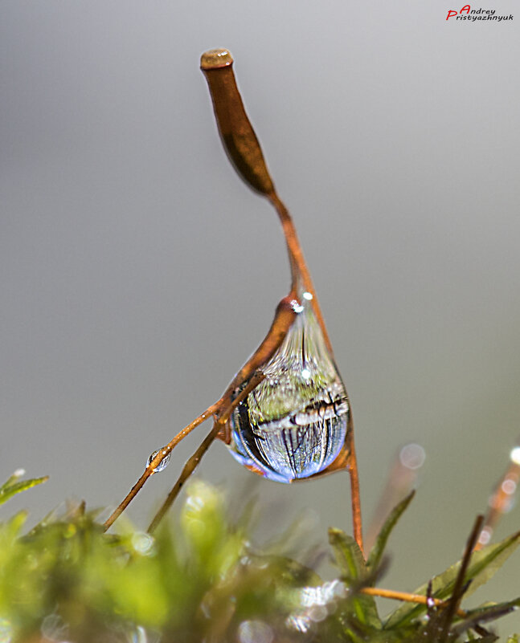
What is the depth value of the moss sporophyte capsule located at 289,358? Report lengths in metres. 0.022 metres.
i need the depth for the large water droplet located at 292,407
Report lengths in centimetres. 2.2 centimetres.
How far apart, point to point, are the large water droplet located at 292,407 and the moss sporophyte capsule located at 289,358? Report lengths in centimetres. 0.1 centimetres.
